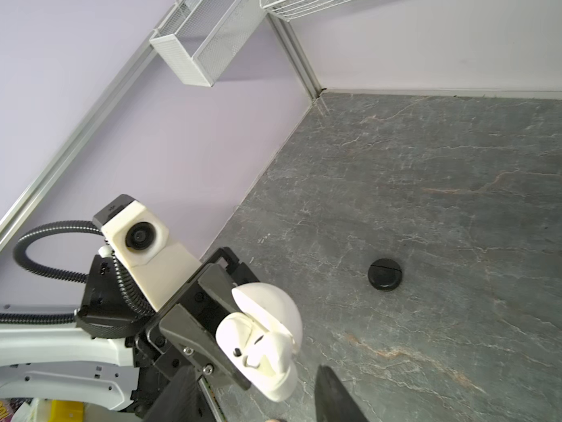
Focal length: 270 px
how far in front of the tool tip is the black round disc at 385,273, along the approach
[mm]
~279 mm
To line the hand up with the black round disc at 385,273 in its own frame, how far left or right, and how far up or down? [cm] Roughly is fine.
Right: 21 cm, down: 16 cm
